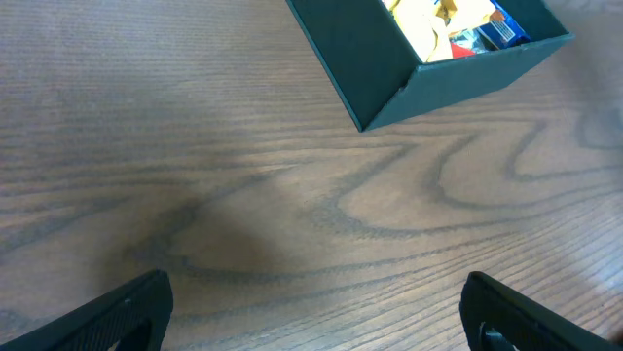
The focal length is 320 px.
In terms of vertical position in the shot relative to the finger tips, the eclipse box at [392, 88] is further up.
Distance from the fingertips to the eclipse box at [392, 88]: 0.166 meters.
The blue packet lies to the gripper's right.
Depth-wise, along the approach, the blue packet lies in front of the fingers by 0.267 meters.
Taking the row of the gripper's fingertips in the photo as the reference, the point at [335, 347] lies below it.
